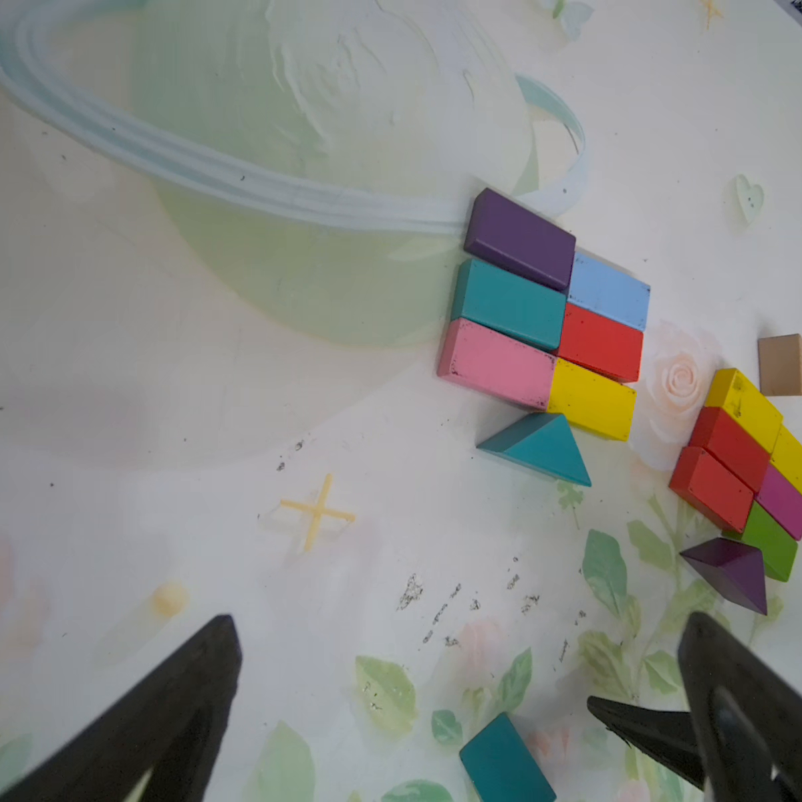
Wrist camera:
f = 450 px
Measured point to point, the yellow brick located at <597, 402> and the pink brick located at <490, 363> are 72mm apart.
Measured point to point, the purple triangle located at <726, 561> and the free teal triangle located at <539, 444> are 160mm apart.
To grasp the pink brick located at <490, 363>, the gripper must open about 30mm.
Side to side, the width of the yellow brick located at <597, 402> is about 31mm.
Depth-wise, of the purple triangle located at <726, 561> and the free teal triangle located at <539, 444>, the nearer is the free teal triangle.
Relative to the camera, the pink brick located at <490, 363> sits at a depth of 228mm.
